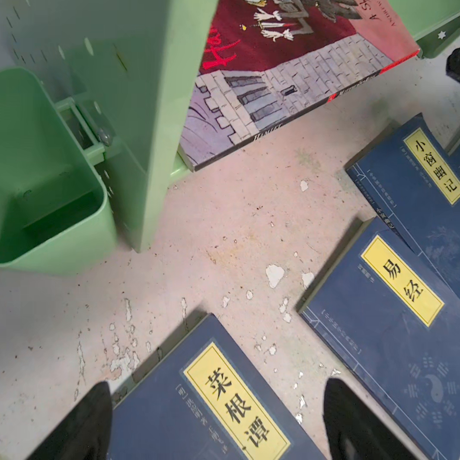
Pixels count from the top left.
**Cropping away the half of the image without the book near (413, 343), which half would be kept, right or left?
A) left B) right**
B

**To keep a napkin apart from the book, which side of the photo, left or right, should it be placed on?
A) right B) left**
B

